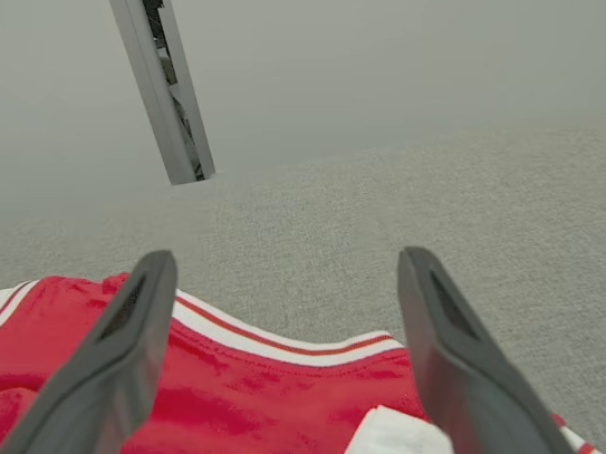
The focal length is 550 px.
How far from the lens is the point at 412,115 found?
739 millimetres

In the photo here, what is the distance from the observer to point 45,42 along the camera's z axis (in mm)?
627

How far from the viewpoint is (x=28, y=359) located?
0.261 m

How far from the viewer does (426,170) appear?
16.11 inches

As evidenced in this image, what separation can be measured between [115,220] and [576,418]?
0.319 m

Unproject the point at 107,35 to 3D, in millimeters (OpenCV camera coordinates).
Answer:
(-237, -231, 632)

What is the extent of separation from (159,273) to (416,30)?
0.657 m

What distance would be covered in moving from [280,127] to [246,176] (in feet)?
0.963

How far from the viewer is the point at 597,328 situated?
24.8 cm

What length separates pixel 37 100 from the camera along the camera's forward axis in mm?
660

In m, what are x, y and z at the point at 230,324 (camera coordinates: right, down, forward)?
(-0.037, 0.048, 0.277)

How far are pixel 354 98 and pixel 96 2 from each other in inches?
13.44

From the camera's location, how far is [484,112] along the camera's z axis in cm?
74.4

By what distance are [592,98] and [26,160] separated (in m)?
0.761

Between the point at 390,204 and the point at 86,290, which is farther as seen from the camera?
the point at 390,204

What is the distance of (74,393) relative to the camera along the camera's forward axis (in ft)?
0.244

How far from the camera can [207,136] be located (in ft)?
2.384

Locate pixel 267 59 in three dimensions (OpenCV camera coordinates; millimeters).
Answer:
(-47, -212, 678)

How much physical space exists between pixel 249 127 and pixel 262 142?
0.028 metres

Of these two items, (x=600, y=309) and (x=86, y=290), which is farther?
(x=86, y=290)

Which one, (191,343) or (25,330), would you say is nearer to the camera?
(191,343)

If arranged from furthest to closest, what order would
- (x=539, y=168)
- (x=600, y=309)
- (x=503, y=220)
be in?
(x=539, y=168) → (x=503, y=220) → (x=600, y=309)

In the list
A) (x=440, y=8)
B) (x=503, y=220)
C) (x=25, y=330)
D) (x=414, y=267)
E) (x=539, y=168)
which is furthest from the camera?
(x=440, y=8)
